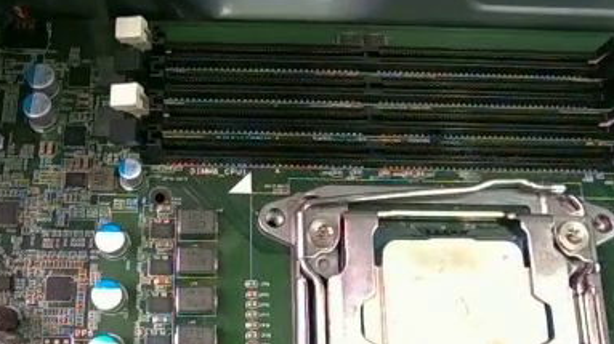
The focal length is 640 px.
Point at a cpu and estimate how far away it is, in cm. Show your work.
Location: (456, 322)
Edges: (382, 324), (549, 324)
Size in pixels = 549 - 382 = 167 px
Physical size ~ 4.5 cm
Depth = focal length * physical size / size in pixels = 640 * 4.5 / 167 = 17.2 cm
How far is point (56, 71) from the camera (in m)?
0.19
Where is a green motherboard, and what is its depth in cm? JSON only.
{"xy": [209, 200], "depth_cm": 18.1}
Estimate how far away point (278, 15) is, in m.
0.20
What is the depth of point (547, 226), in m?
0.17
